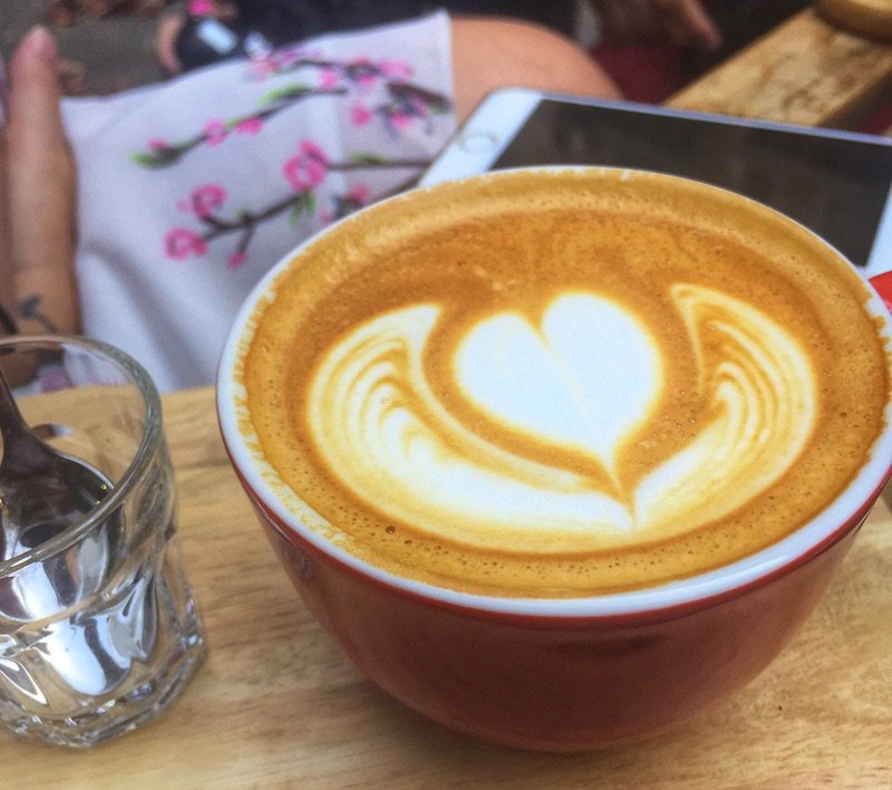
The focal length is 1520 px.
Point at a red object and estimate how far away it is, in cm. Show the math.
Position in the image: (552, 651)
Edges: (311, 610), (775, 655)
Apparent size = √((775 - 311)² + (655 - 610)²) = 466 px
True size ≈ 8.0 cm
Distance = focal length × true size / apparent size = 1520 × 8.0 / 466 = 26.1 cm
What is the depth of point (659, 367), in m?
0.297
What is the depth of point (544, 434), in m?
0.286
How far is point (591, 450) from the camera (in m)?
0.282
